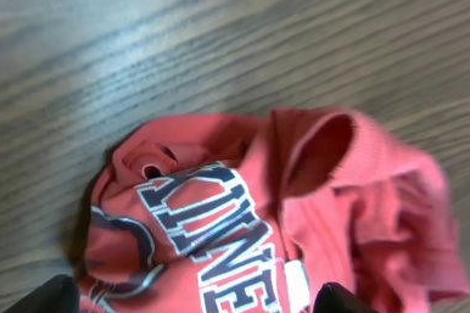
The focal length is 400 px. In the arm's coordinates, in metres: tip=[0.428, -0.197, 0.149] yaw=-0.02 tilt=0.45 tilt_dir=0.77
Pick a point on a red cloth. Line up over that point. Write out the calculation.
Red cloth: pixel (235, 194)
Spot straight below the gripper: (130, 197)
Offset right in the image ~ 0.048 m
Offset up in the image ~ 0.003 m
Image right, in the arm's axes = (cos(yaw), sin(yaw)) = (cos(-0.02), sin(-0.02)) = (1.000, -0.020)
Image up, in the arm's axes = (-sin(yaw), cos(yaw)) = (0.020, 1.000)
Move = offset right * image right + offset up * image up = 0.048 * (1.000, -0.020) + 0.003 * (0.020, 1.000) = (0.048, 0.002) m
New position = tip + move = (0.428, -0.197) + (0.048, 0.002) = (0.476, -0.195) m
Length of the move = sqrt(0.048**2 + 0.002**2) = 0.048 m
Already lined up (within 0.02 m)? 0.048 >= 0.02, so no
